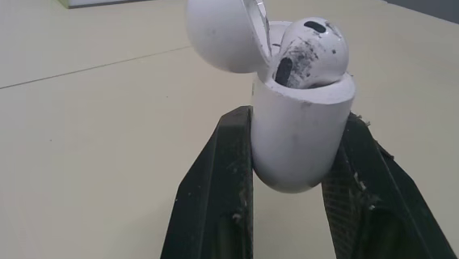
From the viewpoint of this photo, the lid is 5.8 centimeters away.
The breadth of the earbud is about 1.4 centimeters.
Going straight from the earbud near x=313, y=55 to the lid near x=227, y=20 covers 1.8 centimeters.
